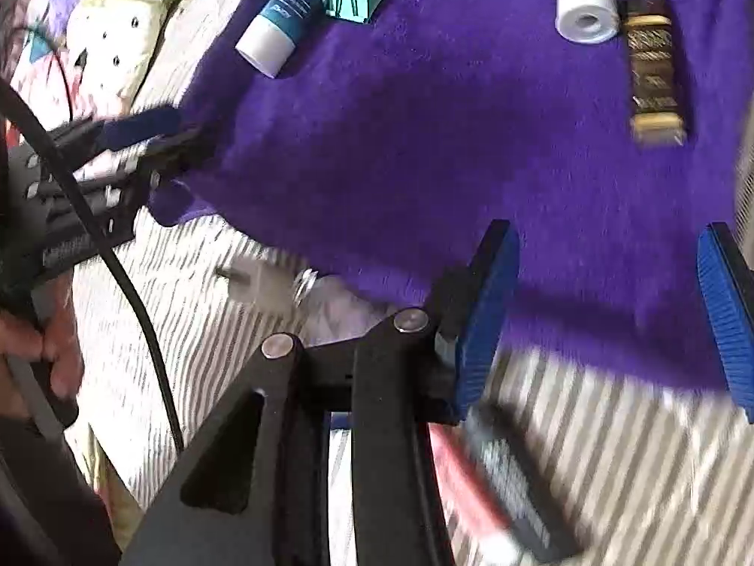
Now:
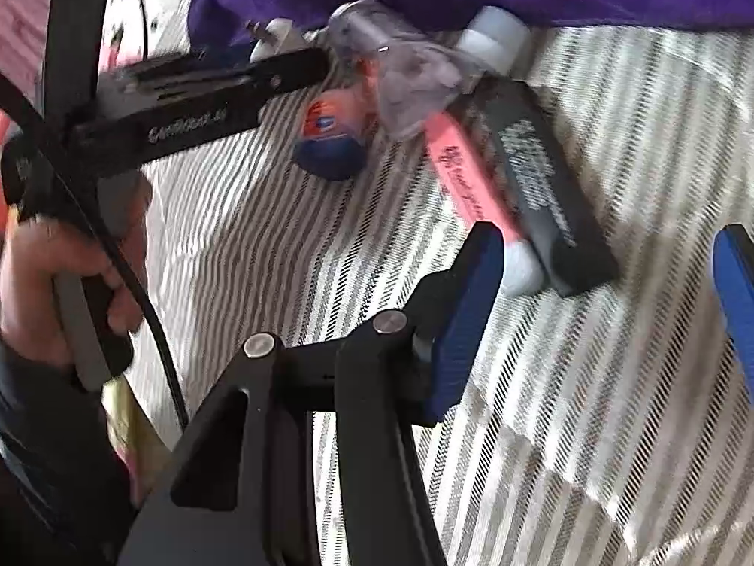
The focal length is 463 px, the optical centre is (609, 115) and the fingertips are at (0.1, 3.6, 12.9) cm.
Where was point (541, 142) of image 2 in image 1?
[517, 458]
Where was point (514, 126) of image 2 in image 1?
[493, 444]
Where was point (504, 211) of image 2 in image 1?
[491, 510]
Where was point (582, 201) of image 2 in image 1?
[553, 505]
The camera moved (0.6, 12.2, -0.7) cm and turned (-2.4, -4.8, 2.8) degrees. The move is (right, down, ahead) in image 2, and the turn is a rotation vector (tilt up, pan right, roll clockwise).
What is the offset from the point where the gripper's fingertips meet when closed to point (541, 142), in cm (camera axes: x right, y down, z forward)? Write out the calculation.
Same point in image 1: (517, 458)
Lens distortion: too large to triangulate
Depth ≈ 15.7 cm
Right of the camera = (x − centre x) × depth / focal length = (541 − 609) × 15.7 / 463 = -2.3 cm
Down from the camera = (y − centre y) × depth / focal length = (142 − 115) × 15.7 / 463 = 0.9 cm
Offset = (right, down, depth) − fingertips = (-2.3, 0.9, 15.7) − (0.1, 3.6, 12.9) = (-2.4, -2.7, 2.8) cm
Would the fingertips close on that exact spot? no
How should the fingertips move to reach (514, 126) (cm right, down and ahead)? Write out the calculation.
Same point in image 1: (493, 444)
Lens distortion: too large to triangulate
Depth ≈ 16.0 cm
Right of the camera = (x − centre x) × depth / focal length = (514 − 609) × 16.0 / 463 = -3.3 cm
Down from the camera = (y − centre y) × depth / focal length = (126 − 115) × 16.0 / 463 = 0.4 cm
Offset = (right, down, depth) − fingertips = (-3.3, 0.4, 16.0) − (0.1, 3.6, 12.9) = (-3.4, -3.2, 3.1) cm
Would the fingertips close on that exact spot? no
